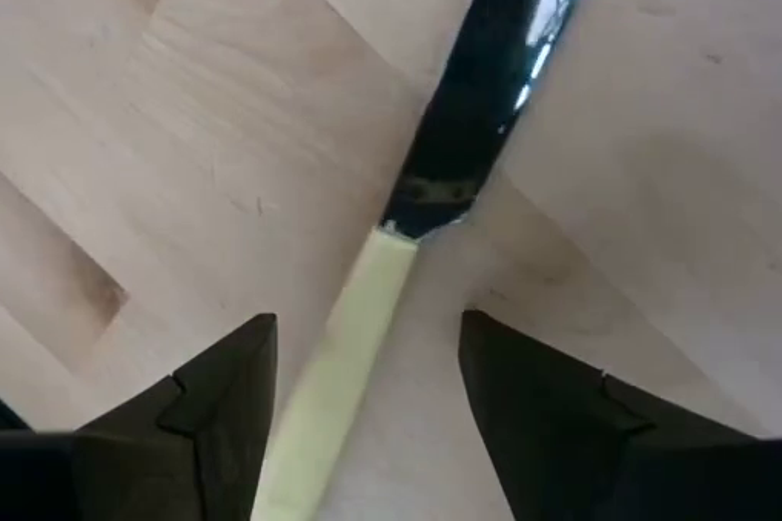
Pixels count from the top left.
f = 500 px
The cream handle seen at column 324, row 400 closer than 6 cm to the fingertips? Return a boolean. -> true
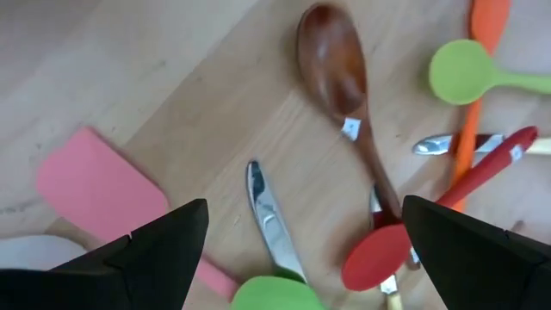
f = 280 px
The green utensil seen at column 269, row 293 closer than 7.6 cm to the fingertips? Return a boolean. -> false
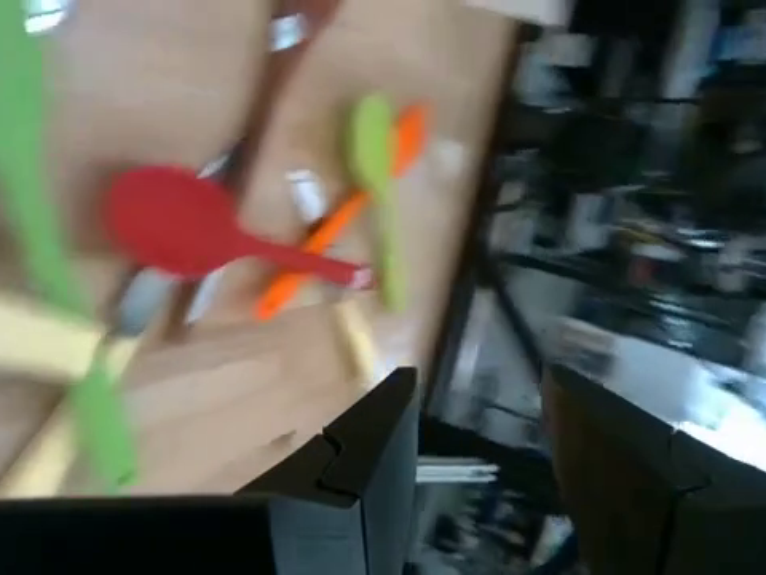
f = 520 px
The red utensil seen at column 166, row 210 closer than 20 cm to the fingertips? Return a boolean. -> true
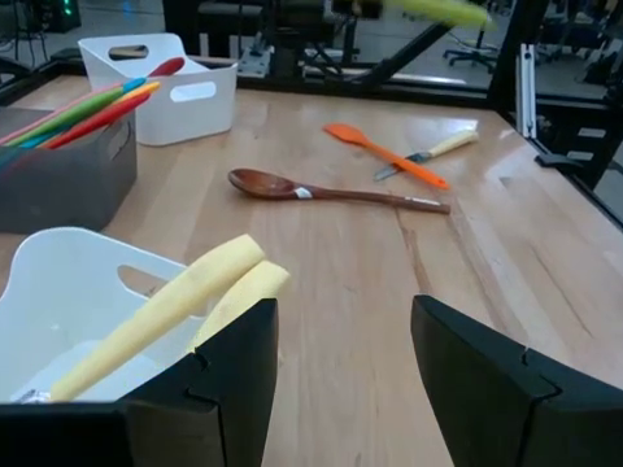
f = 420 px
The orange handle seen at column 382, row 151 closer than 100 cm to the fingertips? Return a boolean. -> true
